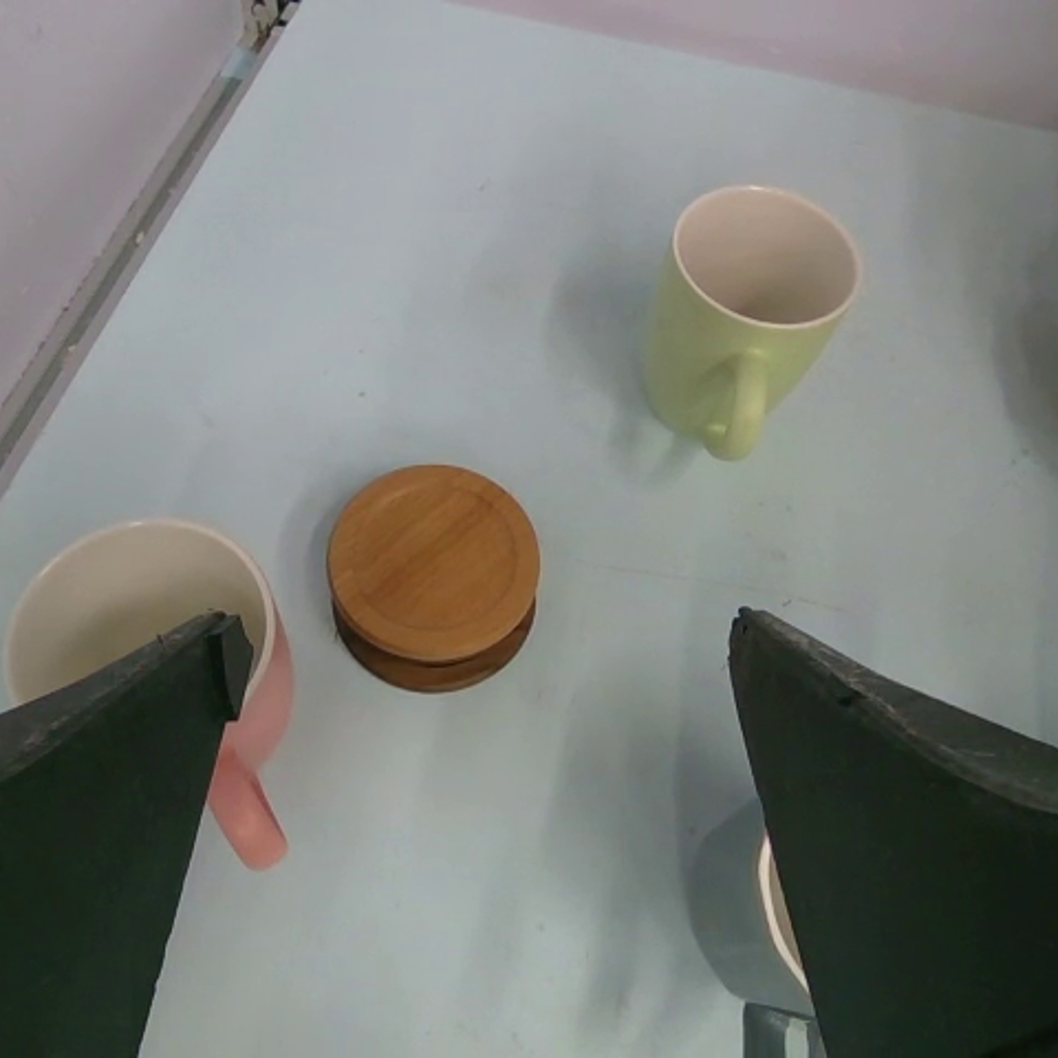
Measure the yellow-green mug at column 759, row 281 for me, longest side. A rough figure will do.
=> I'd say 116 millimetres.
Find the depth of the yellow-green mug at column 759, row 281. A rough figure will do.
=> Around 403 millimetres.
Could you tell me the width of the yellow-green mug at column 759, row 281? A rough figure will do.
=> About 74 millimetres, judging by the image.
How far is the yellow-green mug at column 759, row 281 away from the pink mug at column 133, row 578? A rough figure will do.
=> Close to 303 millimetres.
